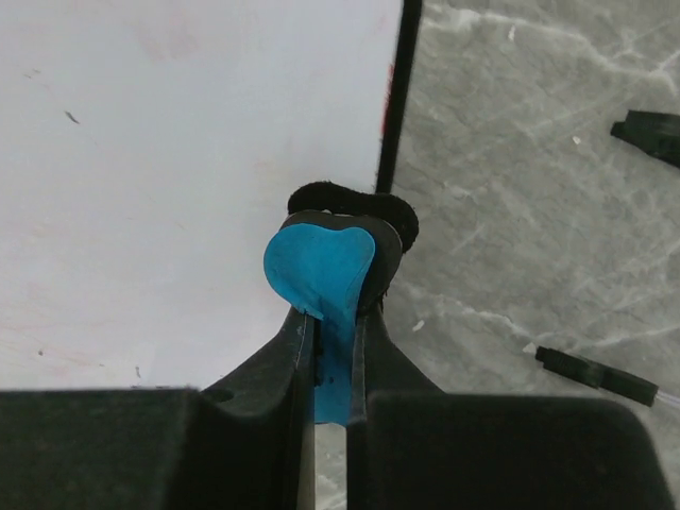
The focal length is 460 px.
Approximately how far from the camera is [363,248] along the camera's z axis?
0.389ft

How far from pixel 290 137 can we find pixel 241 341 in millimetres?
120

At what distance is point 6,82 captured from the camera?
0.814ft

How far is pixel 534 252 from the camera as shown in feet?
0.93

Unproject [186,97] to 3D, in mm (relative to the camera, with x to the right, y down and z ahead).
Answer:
(-85, -87, 258)

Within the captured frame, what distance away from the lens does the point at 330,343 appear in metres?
0.12

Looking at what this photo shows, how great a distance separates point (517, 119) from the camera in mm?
280

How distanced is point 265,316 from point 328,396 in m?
0.15

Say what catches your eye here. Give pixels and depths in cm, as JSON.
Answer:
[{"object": "blue-and-black eraser", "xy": [321, 271], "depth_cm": 12.1}]

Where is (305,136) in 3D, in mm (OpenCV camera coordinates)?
(-20, -68, 266)

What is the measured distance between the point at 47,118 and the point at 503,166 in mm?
259

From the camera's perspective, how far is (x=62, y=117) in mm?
252

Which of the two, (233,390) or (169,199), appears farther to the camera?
(169,199)

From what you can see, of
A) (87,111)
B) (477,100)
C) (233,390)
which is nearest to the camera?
(233,390)

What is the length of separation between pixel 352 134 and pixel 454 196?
0.07 metres

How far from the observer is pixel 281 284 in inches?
4.84

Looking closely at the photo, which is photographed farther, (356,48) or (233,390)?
(356,48)

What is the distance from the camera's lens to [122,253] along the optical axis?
0.844 ft
